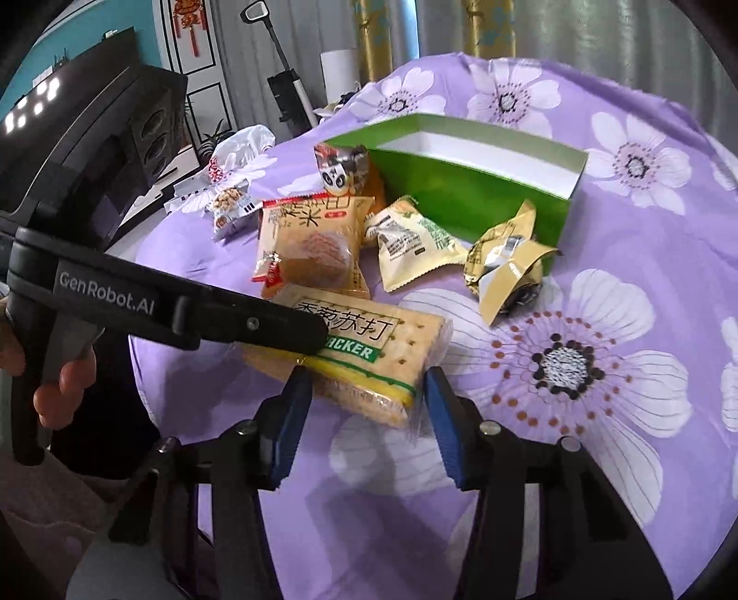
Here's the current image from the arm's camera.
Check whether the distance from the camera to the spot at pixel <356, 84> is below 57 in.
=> Yes.
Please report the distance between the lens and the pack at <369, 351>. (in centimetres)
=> Roughly 12.4 cm.
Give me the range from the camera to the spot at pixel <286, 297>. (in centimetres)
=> Roughly 16.5 cm.
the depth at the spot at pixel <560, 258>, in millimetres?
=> Roughly 216 mm.
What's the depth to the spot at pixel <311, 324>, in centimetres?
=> Roughly 12.1 cm.
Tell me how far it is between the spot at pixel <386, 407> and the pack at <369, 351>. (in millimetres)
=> Roughly 27 mm.
